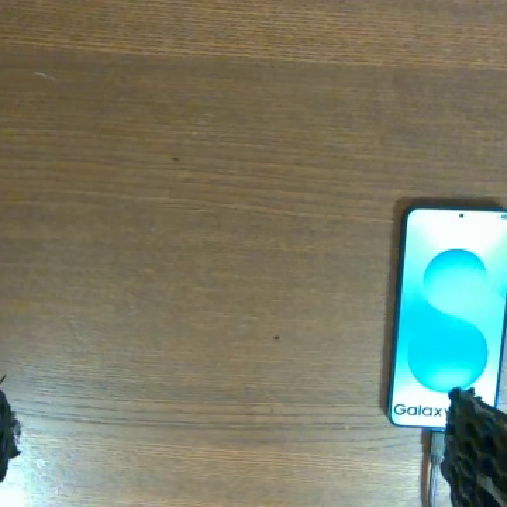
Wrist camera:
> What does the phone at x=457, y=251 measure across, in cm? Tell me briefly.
The width across the phone at x=457, y=251 works out to 7.6cm.
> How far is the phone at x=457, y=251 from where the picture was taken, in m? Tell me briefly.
The phone at x=457, y=251 sits 0.314m from the camera.
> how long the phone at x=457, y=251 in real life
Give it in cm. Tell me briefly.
The estimate for the length of the phone at x=457, y=251 is 15.6cm.
